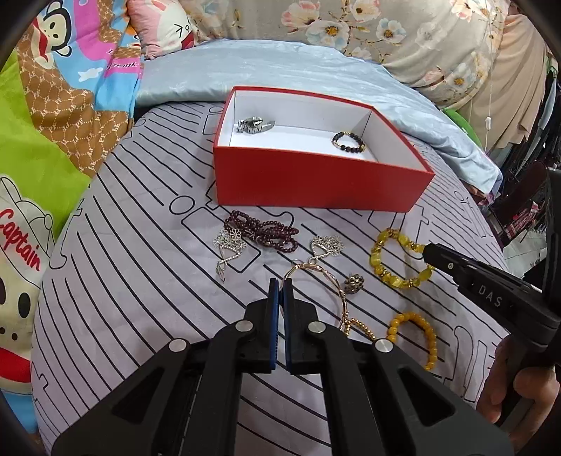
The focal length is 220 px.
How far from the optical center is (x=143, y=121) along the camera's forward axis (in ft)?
0.954

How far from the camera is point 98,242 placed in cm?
15.3

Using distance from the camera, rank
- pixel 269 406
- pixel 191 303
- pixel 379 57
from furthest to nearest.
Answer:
1. pixel 379 57
2. pixel 191 303
3. pixel 269 406

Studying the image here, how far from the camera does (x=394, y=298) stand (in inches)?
6.80

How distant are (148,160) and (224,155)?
14.7 cm

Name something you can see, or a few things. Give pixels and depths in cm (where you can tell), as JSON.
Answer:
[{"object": "red box", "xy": [315, 182], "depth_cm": 19.0}, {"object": "yellow stone bracelet", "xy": [392, 259]}, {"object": "yellow bead bracelet", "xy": [417, 336]}, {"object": "silver watch", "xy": [252, 125], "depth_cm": 29.2}, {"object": "pale blue quilt", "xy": [280, 70], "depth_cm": 45.5}, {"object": "dark red bead strand", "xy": [266, 233]}]

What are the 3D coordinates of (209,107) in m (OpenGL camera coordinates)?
(-0.128, 0.218, -0.333)

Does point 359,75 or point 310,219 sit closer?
point 310,219

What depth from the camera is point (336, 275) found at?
180 millimetres

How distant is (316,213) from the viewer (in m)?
0.217

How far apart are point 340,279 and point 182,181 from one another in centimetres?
19.0

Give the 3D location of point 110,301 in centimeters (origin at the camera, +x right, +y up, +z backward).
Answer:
(-13.9, -6.0, -12.8)

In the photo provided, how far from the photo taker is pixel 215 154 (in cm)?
15.7

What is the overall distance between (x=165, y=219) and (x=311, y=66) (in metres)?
0.694

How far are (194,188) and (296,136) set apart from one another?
17.7cm

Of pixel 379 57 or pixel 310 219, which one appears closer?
pixel 310 219

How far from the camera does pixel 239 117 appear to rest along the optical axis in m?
0.300

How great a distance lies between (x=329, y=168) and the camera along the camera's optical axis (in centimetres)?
17.7
